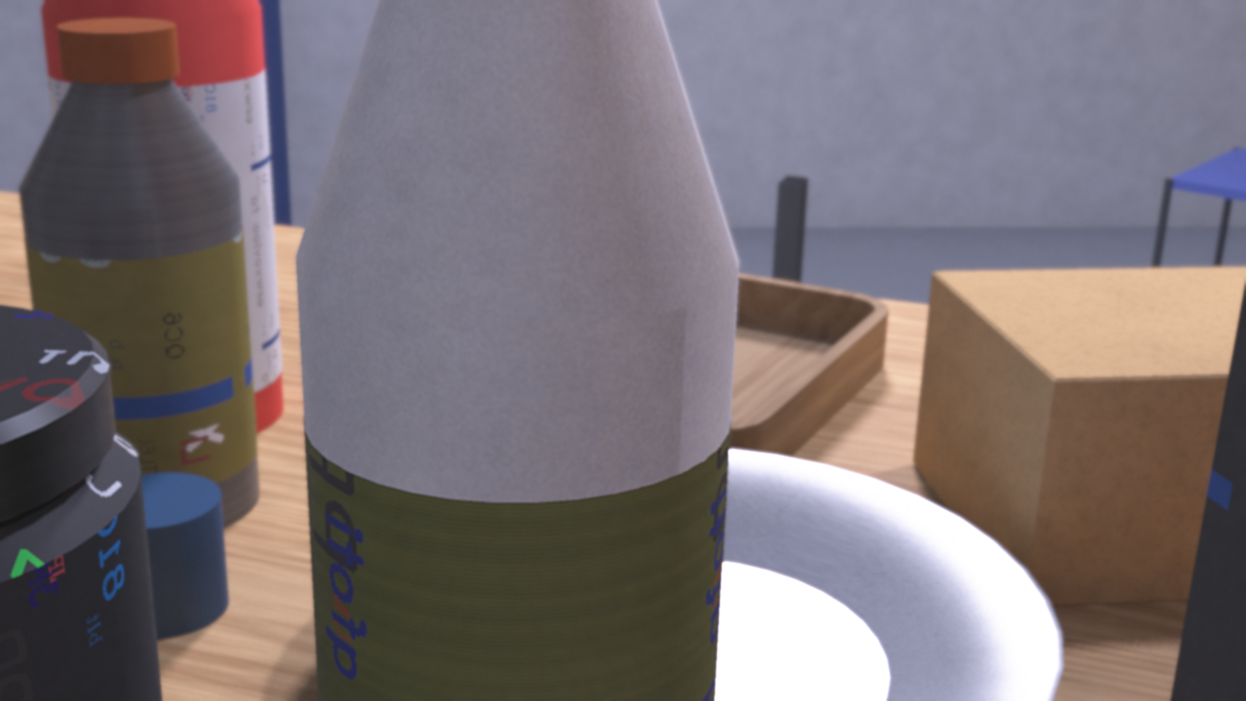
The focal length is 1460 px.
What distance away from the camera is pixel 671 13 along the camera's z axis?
3.630 metres

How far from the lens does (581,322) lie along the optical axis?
172 mm

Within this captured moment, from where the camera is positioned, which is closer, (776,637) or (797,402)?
(776,637)

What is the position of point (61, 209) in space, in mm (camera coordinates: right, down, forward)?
(-145, -36, 376)

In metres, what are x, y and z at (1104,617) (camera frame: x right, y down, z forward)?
(0.127, 0.070, 0.384)

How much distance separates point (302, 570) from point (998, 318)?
0.205 meters

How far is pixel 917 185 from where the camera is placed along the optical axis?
3.849m

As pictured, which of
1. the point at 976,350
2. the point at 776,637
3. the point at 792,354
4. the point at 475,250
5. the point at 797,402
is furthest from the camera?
the point at 792,354

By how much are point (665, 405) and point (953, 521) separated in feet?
0.739

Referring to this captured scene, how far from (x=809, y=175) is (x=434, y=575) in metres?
3.694

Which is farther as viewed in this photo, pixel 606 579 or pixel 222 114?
pixel 222 114

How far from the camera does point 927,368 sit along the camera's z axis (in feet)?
1.503

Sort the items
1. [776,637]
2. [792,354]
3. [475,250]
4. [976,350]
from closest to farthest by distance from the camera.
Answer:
[475,250] → [776,637] → [976,350] → [792,354]

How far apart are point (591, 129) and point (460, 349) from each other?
0.030m

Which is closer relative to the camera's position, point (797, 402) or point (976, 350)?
point (976, 350)

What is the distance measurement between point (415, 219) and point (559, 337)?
2.2cm

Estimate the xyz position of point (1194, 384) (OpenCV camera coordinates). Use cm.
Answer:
(14.5, 0.9, 37.1)

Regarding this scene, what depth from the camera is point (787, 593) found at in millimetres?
384

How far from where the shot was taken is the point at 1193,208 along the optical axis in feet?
12.966

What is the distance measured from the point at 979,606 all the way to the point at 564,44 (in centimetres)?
23.0

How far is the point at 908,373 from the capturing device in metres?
0.553

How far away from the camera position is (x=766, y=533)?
15.93 inches

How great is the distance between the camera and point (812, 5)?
365.9 cm
